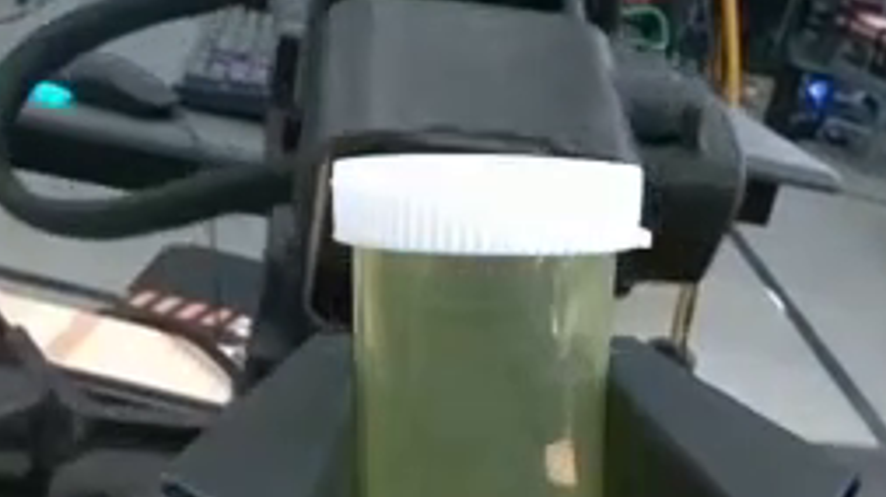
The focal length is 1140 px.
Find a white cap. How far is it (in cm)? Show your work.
Position in the image: (428, 201)
Edge pixels: (334, 204), (639, 204)
Size in the image = 639 - 334 = 305 px
Real size ≈ 2.5 cm
Distance = focal length × real size / size in the image = 1140 × 2.5 / 305 = 9.3 cm
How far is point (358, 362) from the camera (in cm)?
9.0
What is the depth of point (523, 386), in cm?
8.8
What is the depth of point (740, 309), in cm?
365.3
